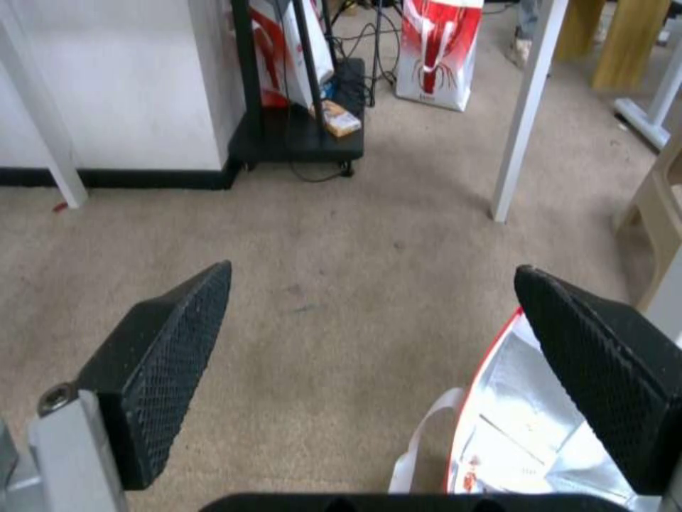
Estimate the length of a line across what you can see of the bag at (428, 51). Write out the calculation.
Real size ≈ 28.0 cm
Edges: (400, 49), (473, 55)
Apparent size = √((473 - 400)² + (55 - 49)²) = 73 px
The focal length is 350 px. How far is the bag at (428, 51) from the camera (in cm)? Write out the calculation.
Distance = focal length × real size / apparent size = 350 × 28.0 / 73 = 134.2 cm
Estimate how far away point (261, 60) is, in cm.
110.2
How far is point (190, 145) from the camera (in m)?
0.974
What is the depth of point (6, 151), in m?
1.001
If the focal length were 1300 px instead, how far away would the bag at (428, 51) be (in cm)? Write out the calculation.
Distance = focal length × real size / apparent size = 1300 × 28.0 / 73 = 498.6 cm
